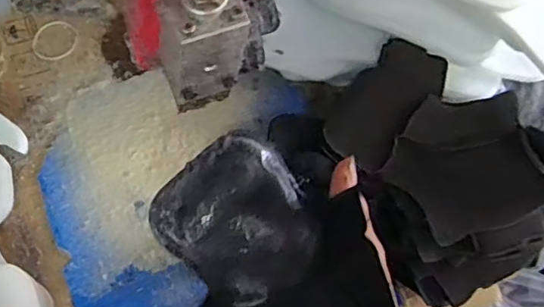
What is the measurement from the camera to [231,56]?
0.920 ft

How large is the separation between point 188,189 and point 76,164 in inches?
8.62

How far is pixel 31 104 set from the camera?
1.805 ft

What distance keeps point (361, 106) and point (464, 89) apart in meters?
0.106

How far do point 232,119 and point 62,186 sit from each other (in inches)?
7.58

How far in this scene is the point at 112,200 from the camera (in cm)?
52.3

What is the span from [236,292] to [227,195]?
0.071m

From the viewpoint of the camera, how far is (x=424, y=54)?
556 mm

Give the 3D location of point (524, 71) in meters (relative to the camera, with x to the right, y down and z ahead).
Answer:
(0.228, -0.072, 0.583)

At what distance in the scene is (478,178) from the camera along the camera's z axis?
524mm

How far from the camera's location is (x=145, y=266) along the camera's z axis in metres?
0.501

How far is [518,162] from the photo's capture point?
1.665 feet

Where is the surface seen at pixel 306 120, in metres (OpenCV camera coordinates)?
(0.029, -0.030, 0.565)

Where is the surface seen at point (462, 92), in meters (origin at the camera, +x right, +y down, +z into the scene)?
(0.178, -0.055, 0.592)

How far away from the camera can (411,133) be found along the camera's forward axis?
0.546 meters

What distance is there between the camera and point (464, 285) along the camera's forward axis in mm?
516
